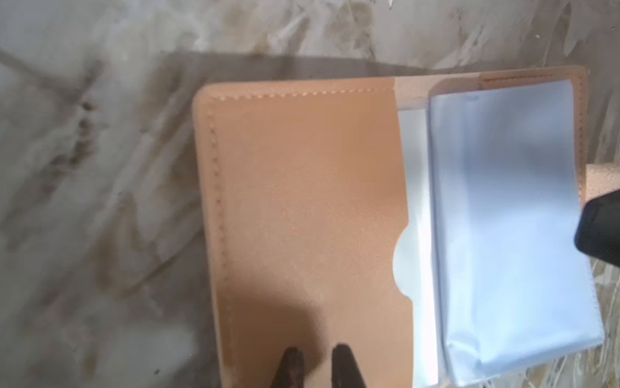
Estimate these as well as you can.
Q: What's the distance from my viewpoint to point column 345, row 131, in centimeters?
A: 10.7cm
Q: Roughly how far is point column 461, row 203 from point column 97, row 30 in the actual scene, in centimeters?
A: 11.8cm
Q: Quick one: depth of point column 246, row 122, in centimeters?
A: 9.3cm
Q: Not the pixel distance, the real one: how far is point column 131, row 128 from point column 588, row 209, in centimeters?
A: 11.9cm
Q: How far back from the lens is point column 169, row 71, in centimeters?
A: 8.9cm
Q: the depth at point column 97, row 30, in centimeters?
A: 8.1cm
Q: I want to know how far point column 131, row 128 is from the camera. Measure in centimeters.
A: 8.7cm
